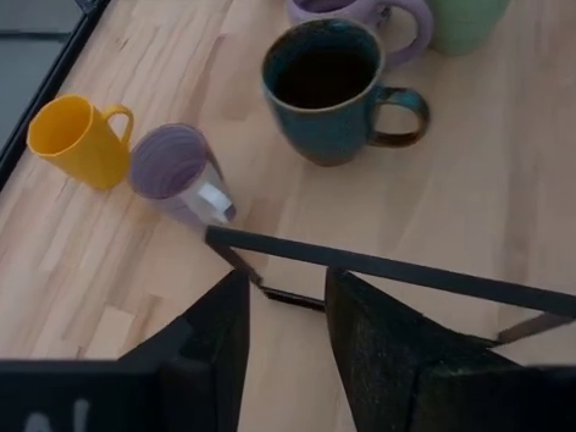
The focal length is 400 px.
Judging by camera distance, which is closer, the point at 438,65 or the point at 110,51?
the point at 438,65

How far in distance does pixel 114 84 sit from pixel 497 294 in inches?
23.13

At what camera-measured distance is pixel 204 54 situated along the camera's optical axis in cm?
58.0

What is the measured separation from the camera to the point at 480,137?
39.8 centimetres

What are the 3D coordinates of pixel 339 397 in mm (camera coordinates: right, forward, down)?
(47, 364, 166)

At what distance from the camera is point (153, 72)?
58.5 centimetres

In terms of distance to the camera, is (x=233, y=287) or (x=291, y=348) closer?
(x=233, y=287)

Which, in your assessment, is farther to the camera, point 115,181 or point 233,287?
point 115,181

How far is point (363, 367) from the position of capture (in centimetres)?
8.1

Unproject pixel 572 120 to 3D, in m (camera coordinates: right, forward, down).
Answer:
(0.296, 0.435, -0.100)

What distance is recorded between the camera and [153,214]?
1.576 feet

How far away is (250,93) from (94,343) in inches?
14.40

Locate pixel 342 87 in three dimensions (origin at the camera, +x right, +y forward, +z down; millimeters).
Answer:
(49, 369, -118)

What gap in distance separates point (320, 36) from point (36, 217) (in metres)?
0.437

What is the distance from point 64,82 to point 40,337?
1.343 ft

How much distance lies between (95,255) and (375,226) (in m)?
0.334

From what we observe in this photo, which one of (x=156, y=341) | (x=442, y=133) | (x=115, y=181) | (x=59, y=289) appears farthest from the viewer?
(x=115, y=181)

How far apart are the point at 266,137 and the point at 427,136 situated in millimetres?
190

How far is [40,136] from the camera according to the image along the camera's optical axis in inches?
17.75

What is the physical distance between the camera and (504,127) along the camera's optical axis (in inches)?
15.69

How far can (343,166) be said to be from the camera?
1.344 ft

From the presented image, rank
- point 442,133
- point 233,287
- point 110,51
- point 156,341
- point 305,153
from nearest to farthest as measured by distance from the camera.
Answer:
point 156,341, point 233,287, point 305,153, point 442,133, point 110,51

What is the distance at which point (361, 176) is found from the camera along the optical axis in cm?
40.2
